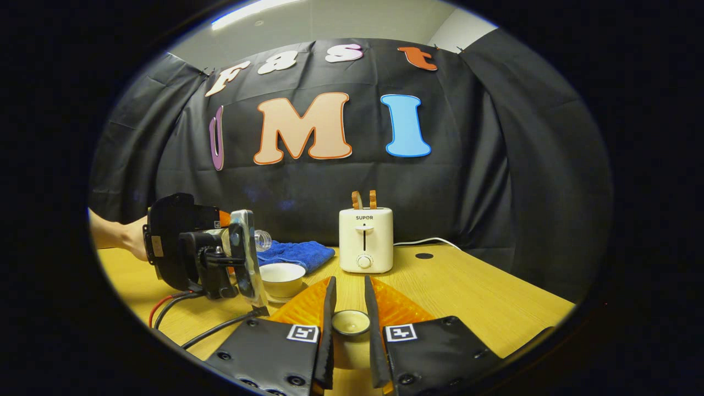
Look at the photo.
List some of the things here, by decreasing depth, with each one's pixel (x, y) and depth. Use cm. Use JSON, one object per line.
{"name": "colorful letter cutout", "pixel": [324, 116], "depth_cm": 57.8}
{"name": "blue towel", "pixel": [311, 255], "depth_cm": 42.1}
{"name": "white toaster", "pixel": [366, 235], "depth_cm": 37.8}
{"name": "white bowl", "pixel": [281, 280], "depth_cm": 24.4}
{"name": "white bowl", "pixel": [350, 322], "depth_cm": 9.1}

